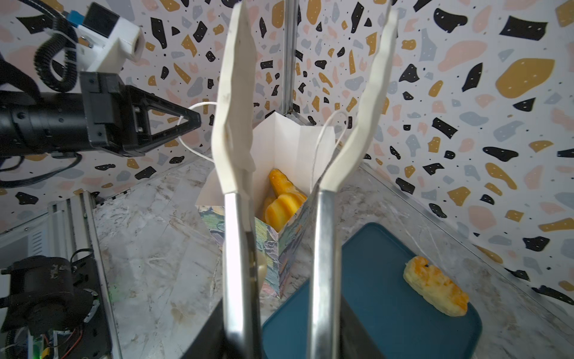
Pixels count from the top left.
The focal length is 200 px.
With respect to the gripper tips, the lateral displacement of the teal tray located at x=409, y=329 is 10 inches to the right.
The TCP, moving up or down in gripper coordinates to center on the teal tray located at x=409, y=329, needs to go 13 inches down.
